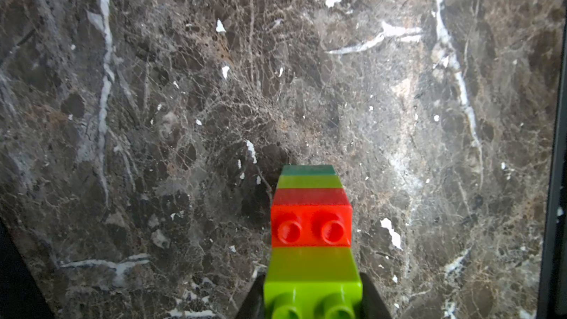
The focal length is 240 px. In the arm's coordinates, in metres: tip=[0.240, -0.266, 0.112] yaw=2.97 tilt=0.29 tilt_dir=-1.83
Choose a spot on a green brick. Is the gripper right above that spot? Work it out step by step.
Green brick: at (314, 284)
Going straight down, the gripper lands at: (307, 283)
Error right in the image ~ 0.002 m
Error up in the image ~ 0.014 m
Image right, in the arm's axes = (cos(yaw), sin(yaw)) = (cos(2.97), sin(2.97)) = (-0.985, 0.171)
Image up, in the arm's axes = (-sin(yaw), cos(yaw)) = (-0.171, -0.985)
Move = error right * image right + error up * image up = 0.002 * (-0.985, 0.171) + 0.014 * (-0.171, -0.985) = (-0.004, -0.013) m
Goal = tip + move = (0.240, -0.266) + (-0.004, -0.013) = (0.236, -0.279) m
Length of the move = sqrt((-0.004)**2 + (-0.013)**2) = 0.014 m
Lined up (within 0.02 m)? 0.014 < 0.02, so yes
